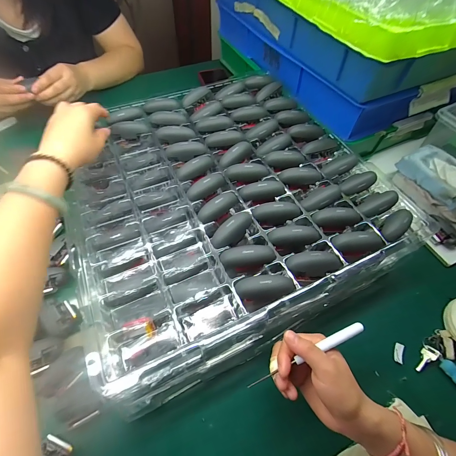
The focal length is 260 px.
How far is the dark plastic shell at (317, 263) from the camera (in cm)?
31.2
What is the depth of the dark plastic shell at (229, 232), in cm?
33.7
